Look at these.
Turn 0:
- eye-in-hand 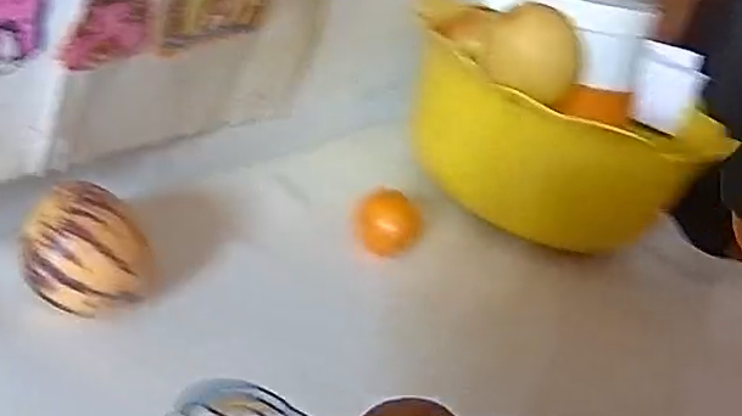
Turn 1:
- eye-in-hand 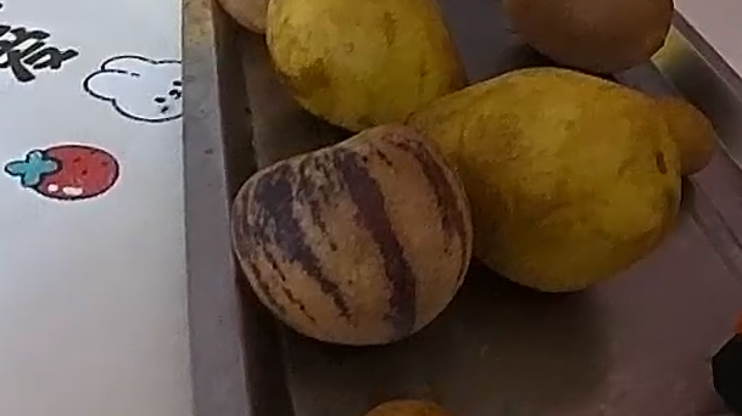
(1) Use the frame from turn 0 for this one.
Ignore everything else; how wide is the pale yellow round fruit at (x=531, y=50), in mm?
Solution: To grasp the pale yellow round fruit at (x=531, y=50), the gripper must open about 54 mm.
